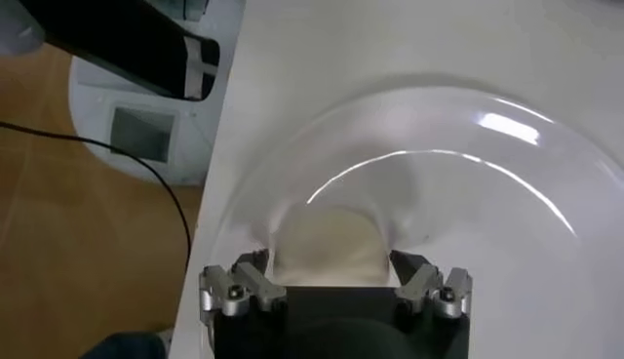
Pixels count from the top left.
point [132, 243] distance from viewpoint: 1.038 meters.
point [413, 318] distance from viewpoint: 0.142 meters.
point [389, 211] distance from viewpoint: 0.239 meters.
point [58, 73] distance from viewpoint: 1.157 meters.
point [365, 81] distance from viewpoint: 0.259 meters.
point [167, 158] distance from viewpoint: 0.823 meters.
